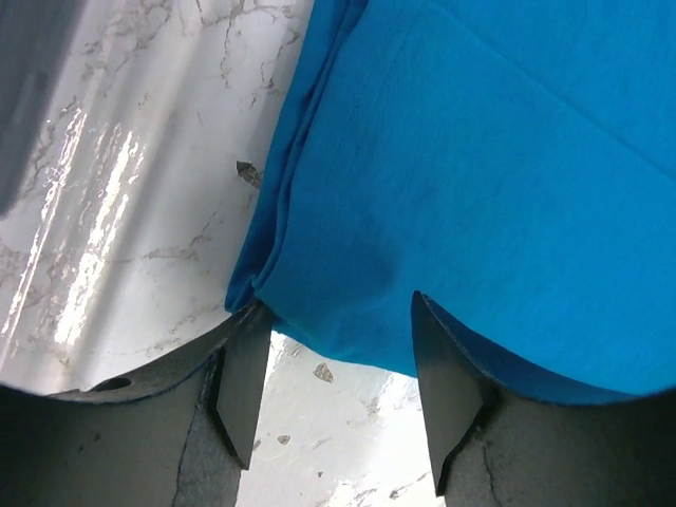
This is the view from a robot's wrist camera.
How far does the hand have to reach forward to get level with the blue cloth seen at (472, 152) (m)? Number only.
0.055
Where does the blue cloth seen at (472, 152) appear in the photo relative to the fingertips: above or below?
above
